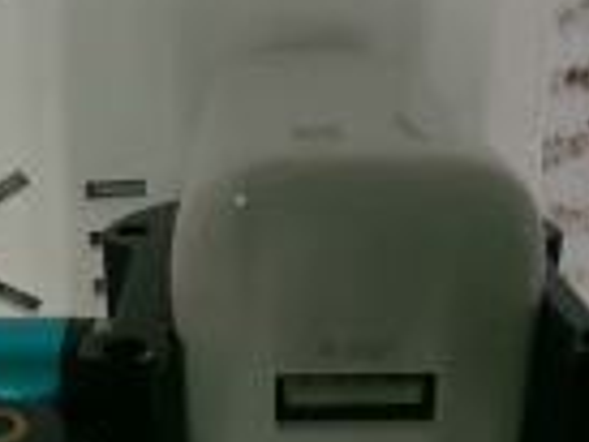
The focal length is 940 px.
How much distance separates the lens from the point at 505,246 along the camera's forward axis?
0.271ft

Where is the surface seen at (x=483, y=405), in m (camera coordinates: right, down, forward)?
(0.017, 0.017, 0.087)

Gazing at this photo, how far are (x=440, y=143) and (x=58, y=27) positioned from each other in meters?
0.052

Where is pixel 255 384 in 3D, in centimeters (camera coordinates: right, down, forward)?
(-0.4, 1.5, 8.3)

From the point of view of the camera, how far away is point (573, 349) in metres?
0.083

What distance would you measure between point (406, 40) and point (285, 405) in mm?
53

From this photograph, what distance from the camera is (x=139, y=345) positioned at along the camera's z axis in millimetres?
82

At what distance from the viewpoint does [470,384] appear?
86 mm

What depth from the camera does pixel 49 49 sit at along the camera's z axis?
11.0 centimetres

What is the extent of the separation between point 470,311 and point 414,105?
0.021m

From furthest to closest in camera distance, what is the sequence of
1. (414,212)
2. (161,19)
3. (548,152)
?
(548,152), (161,19), (414,212)

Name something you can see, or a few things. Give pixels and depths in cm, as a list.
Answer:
- white plastic USB charger (354, 392): 8.6 cm

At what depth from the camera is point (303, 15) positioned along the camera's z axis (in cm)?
11.5

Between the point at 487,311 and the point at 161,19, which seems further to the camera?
the point at 161,19

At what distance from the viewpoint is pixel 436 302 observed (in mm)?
83

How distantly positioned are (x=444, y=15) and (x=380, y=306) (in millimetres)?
50

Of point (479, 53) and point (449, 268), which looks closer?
point (449, 268)

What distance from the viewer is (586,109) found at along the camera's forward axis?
0.157m
